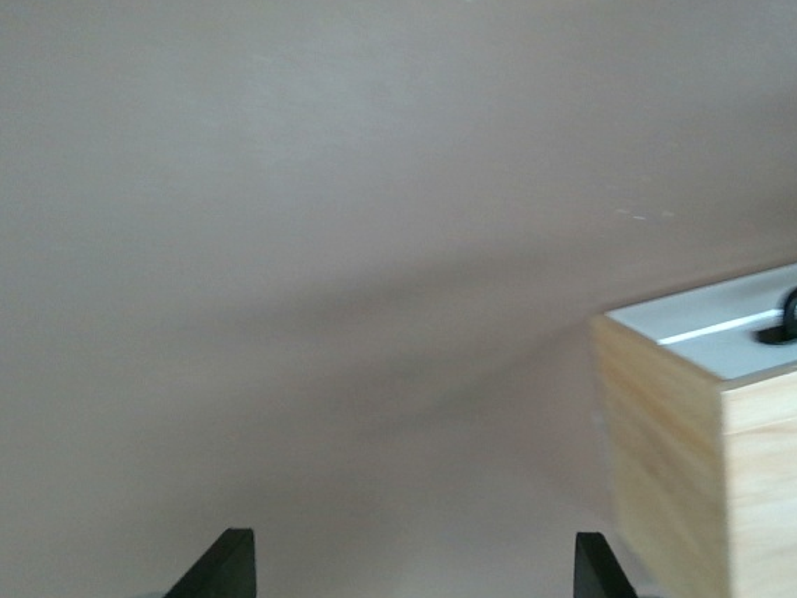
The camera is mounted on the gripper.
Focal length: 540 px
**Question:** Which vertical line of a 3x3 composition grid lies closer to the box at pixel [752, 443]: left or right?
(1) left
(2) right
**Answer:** (2) right

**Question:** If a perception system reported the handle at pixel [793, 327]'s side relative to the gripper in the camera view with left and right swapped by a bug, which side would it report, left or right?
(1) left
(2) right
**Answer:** (1) left

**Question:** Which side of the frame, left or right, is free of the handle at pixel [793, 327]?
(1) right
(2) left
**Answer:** (2) left

